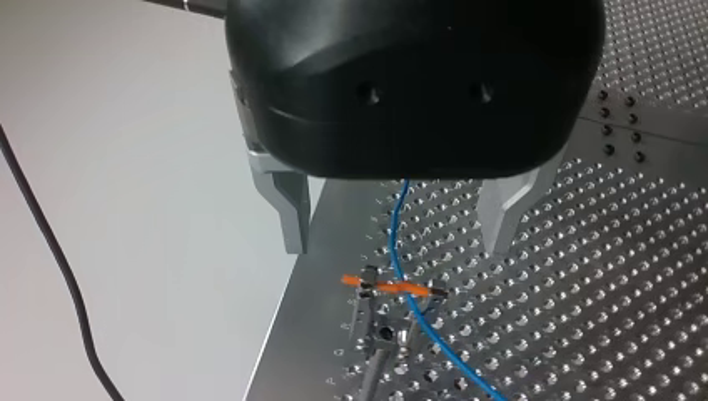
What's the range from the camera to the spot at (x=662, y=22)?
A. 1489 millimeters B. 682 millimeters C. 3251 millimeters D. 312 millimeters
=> B
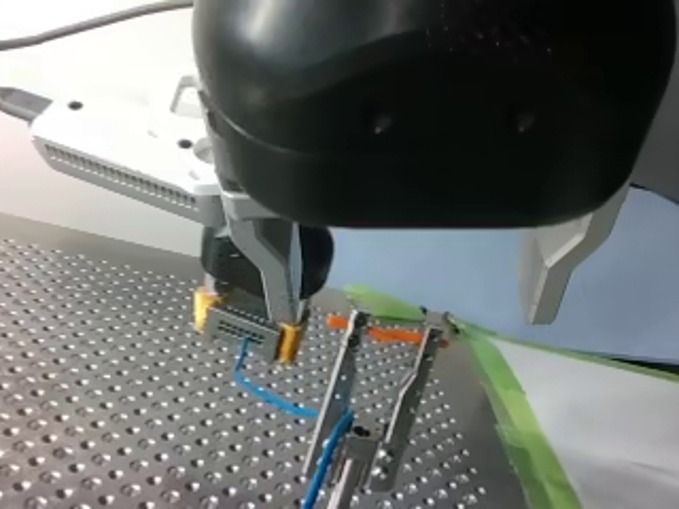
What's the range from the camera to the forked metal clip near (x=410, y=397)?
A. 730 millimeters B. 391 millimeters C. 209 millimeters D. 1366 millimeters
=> C
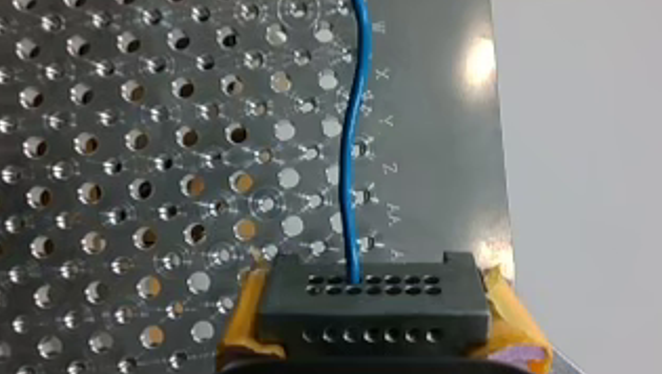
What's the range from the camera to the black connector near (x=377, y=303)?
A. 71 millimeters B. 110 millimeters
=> B
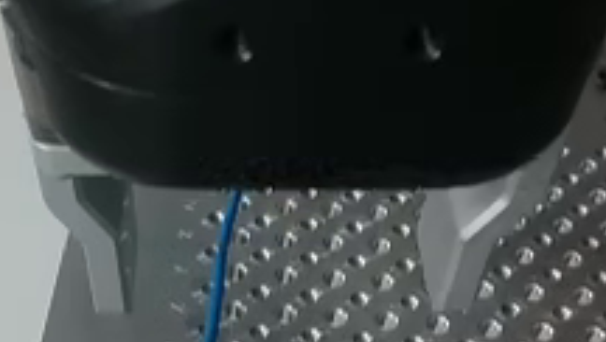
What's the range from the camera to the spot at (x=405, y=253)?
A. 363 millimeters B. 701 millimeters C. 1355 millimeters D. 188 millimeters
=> A
